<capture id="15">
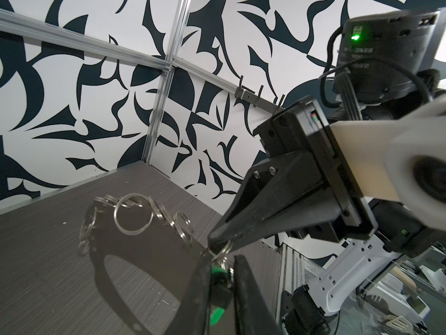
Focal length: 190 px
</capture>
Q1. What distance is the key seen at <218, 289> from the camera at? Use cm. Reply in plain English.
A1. In this image, the depth of the key seen at <218, 289> is roughly 8.9 centimeters.

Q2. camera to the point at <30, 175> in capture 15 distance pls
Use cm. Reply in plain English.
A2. The distance between the lens and the point at <30, 175> in capture 15 is 50.8 centimeters.

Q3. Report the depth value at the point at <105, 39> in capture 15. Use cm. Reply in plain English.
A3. Looking through the camera, the point at <105, 39> in capture 15 is about 50.7 centimeters away.

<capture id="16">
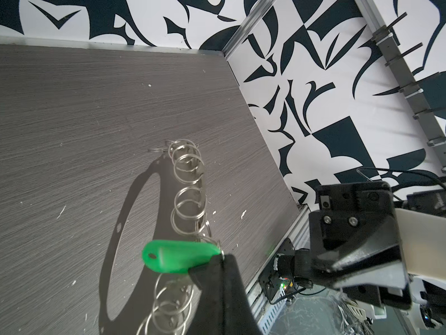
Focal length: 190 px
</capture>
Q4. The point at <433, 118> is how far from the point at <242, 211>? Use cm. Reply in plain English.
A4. The 3D distance between the point at <242, 211> and the point at <433, 118> comes to 55.3 centimeters.

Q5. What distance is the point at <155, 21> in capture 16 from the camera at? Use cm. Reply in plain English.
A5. The point at <155, 21> in capture 16 lies at roughly 52.6 centimeters from the camera.

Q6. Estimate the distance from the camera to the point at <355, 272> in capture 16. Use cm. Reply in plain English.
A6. Seen from the camera, the point at <355, 272> in capture 16 lies at a depth of 12.9 centimeters.

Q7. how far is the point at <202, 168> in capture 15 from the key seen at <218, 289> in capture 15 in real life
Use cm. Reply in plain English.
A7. The distance from the key seen at <218, 289> in capture 15 to the point at <202, 168> in capture 15 is 76.2 centimeters.

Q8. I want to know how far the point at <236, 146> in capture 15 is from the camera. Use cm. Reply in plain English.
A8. The photo places the point at <236, 146> in capture 15 at a depth of 75.8 centimeters.

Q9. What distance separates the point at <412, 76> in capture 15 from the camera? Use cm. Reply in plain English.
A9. The camera is separated from the point at <412, 76> in capture 15 by 12.5 centimeters.

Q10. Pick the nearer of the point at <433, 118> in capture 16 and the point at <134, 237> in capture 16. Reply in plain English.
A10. Of the point at <433, 118> in capture 16 and the point at <134, 237> in capture 16, the lower depth value goes to the point at <134, 237> in capture 16.

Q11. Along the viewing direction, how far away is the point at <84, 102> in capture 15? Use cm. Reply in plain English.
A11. The camera sees the point at <84, 102> in capture 15 at a depth of 54.8 centimeters.

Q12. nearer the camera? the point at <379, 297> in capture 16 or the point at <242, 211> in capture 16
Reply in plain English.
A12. Between the point at <242, 211> in capture 16 and the point at <379, 297> in capture 16, the nearer to the camera turns out to be the point at <379, 297> in capture 16.

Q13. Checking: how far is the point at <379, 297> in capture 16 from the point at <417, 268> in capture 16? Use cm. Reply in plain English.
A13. The distance separating the point at <379, 297> in capture 16 and the point at <417, 268> in capture 16 is roughly 3.9 centimeters.

